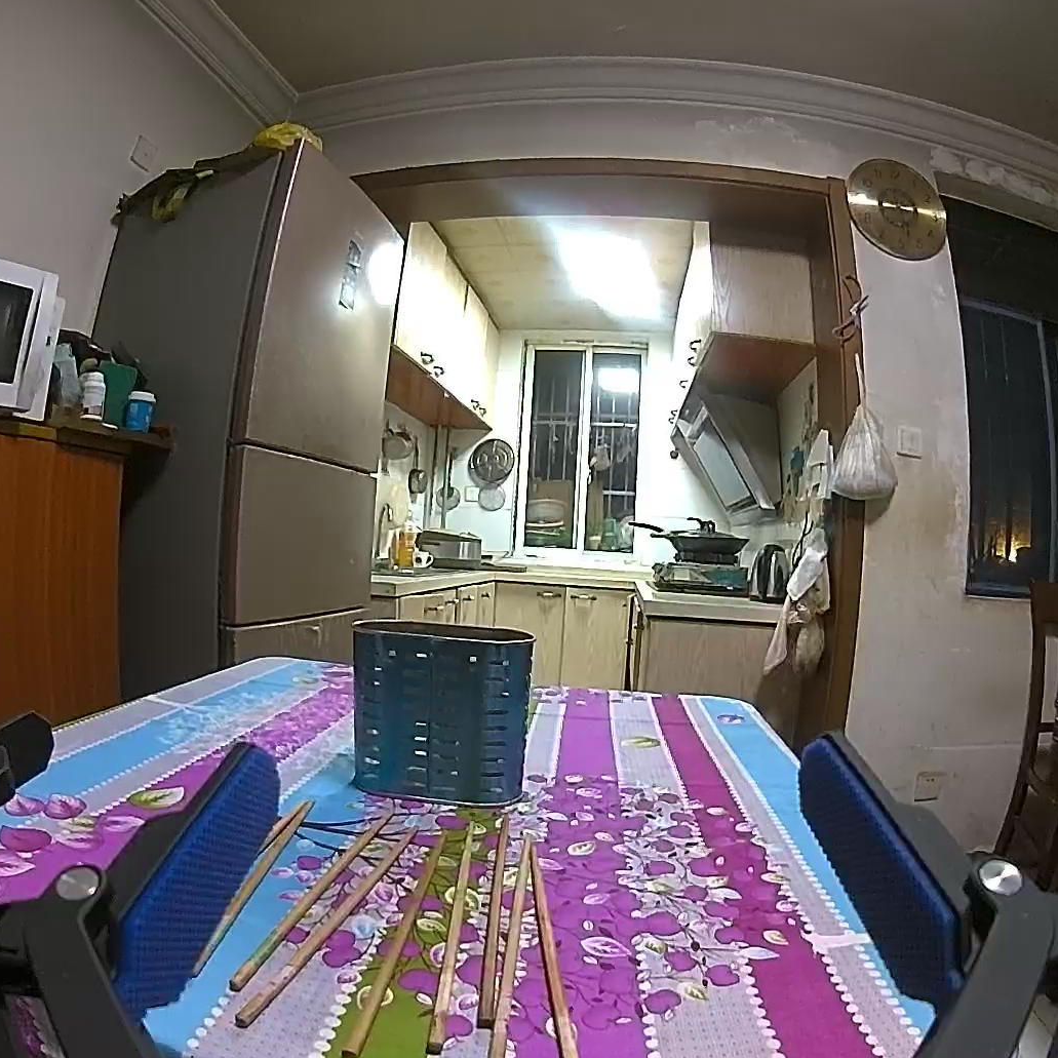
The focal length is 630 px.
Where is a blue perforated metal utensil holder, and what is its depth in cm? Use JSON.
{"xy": [442, 697], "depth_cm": 48.4}
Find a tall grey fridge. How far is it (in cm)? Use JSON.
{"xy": [255, 317], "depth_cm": 107.1}
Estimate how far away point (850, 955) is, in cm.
27.7
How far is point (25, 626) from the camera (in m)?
0.81
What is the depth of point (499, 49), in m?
1.51
